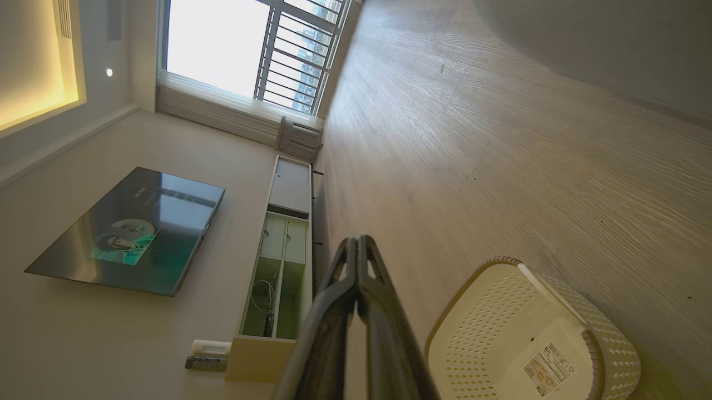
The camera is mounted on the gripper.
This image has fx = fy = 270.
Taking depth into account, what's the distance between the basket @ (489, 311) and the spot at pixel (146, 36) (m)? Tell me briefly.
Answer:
Approximately 4.1 m.
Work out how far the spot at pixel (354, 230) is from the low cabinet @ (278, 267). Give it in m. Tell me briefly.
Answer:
About 0.5 m.
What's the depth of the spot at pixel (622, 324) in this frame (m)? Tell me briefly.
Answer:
Roughly 0.4 m from the viewpoint.
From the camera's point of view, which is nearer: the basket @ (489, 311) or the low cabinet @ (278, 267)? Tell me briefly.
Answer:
Pretty sure it's the basket.
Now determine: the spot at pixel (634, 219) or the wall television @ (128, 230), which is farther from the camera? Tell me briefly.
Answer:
That would be the wall television @ (128, 230).
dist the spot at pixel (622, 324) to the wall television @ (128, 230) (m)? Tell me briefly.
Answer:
It comes to 2.2 m.
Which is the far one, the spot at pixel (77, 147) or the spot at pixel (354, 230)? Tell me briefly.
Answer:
The spot at pixel (77, 147) sits farther back.
